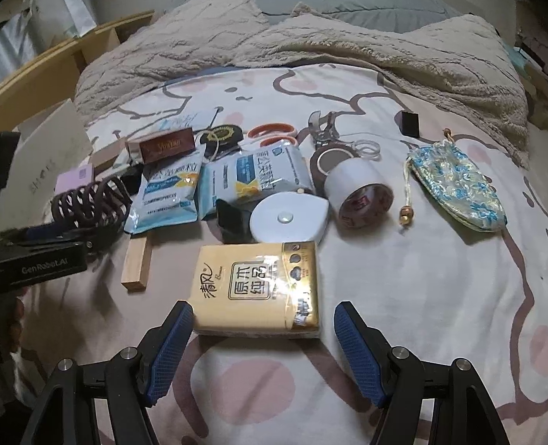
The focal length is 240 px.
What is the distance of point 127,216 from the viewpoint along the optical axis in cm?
18.1

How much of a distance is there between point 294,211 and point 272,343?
0.090 meters

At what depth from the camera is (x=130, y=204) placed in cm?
18.8

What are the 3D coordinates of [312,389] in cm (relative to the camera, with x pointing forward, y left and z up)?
(10.4, -2.2, -8.8)

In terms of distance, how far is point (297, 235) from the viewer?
0.511 ft

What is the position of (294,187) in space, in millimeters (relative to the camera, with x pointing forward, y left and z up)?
(182, -16, 27)

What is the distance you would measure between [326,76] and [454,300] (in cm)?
37.4

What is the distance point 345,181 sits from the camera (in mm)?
147

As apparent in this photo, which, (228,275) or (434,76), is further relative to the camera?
(434,76)

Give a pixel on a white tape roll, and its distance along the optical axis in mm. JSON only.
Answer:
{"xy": [360, 190], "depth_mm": 140}

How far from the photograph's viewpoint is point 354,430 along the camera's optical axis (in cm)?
8.4

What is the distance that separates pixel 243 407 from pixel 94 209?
0.187 metres

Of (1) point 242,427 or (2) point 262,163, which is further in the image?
(2) point 262,163

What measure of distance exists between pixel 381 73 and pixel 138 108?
0.483 metres

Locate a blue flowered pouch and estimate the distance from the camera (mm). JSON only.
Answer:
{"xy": [460, 193], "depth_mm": 166}

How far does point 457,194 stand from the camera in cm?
16.6

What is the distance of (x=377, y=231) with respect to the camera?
161 mm

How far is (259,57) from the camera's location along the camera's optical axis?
0.440 metres
